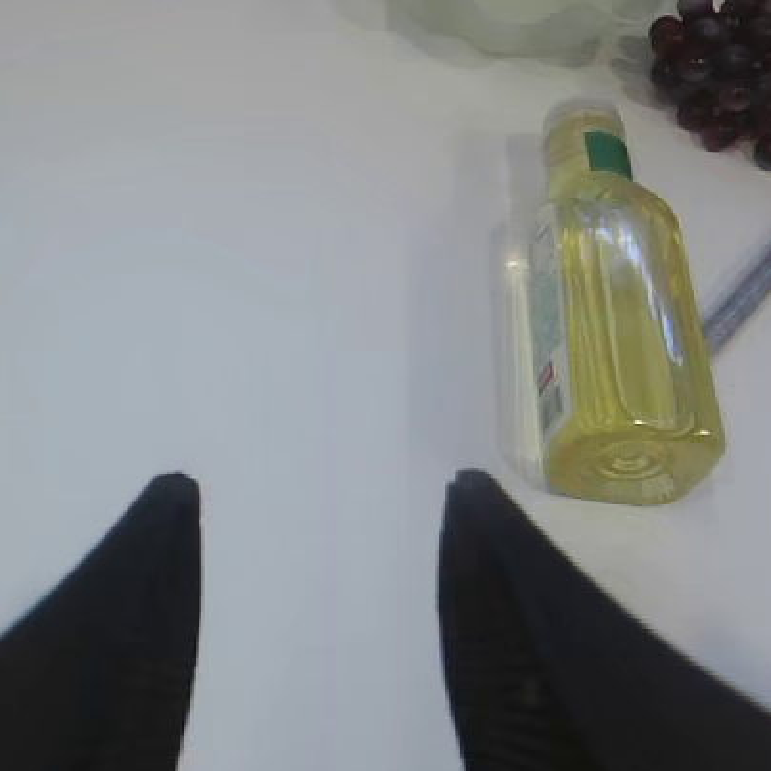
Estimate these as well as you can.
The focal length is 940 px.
- the bottle at column 631, row 424 breadth: 0.066 m
- the grey pen at column 720, row 325 camera range: 0.450 m
- straight-line distance the bottle at column 631, row 424 to the grey pen at column 720, row 325: 0.129 m
- lens-to-bottle at column 631, row 424 distance: 0.350 m
